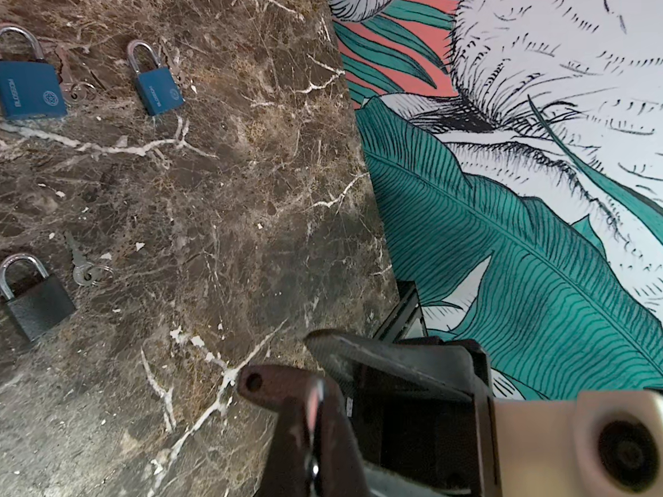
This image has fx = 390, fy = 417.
longest side of the black padlock at pixel (35, 300): 52 millimetres
the black padlock at pixel (35, 300) z-depth: 249 millimetres
